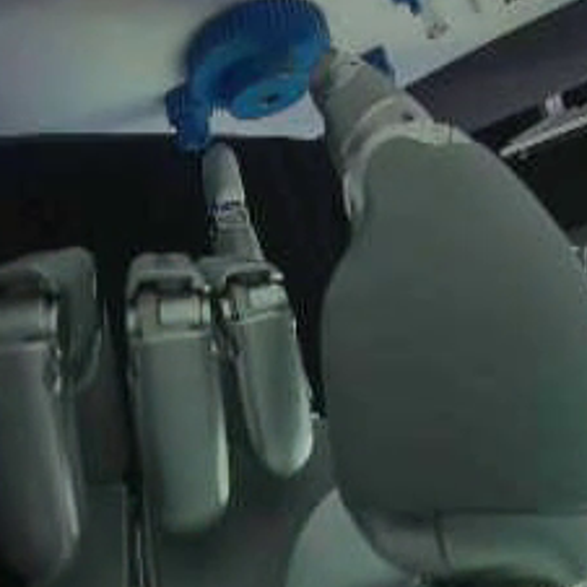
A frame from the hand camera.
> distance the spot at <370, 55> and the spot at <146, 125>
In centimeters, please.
12.0
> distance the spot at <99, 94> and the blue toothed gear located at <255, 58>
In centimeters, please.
6.6
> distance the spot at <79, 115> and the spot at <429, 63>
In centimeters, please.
20.8
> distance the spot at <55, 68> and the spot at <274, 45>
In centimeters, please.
7.9
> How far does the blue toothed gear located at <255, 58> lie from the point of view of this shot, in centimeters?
11.8
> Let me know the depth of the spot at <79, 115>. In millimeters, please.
129
